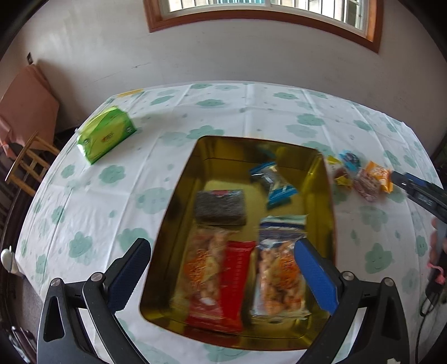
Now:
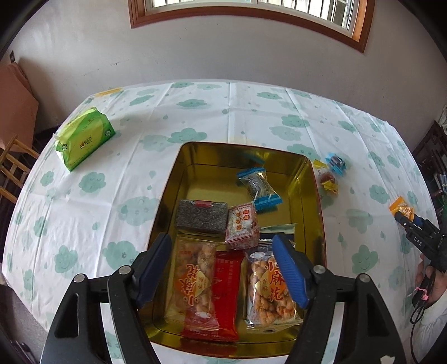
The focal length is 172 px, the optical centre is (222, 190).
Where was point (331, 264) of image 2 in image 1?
[344, 261]
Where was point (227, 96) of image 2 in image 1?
[244, 96]
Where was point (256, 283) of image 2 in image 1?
[266, 271]
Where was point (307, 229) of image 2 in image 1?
[319, 223]
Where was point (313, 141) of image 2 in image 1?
[328, 139]
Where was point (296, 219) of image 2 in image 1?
[309, 212]
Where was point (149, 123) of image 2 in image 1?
[169, 121]
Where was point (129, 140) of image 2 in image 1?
[149, 137]
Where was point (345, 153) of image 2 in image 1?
[360, 151]
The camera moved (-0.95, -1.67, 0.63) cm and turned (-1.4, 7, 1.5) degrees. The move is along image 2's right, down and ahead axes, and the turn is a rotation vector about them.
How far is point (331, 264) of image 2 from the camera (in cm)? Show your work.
In image 1: (344, 261)
Lens distortion: too large to triangulate
Depth by eye ≈ 18.1 cm
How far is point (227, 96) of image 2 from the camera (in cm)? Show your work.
In image 1: (244, 96)
Lens distortion: too large to triangulate
Depth by eye ≈ 37.5 cm
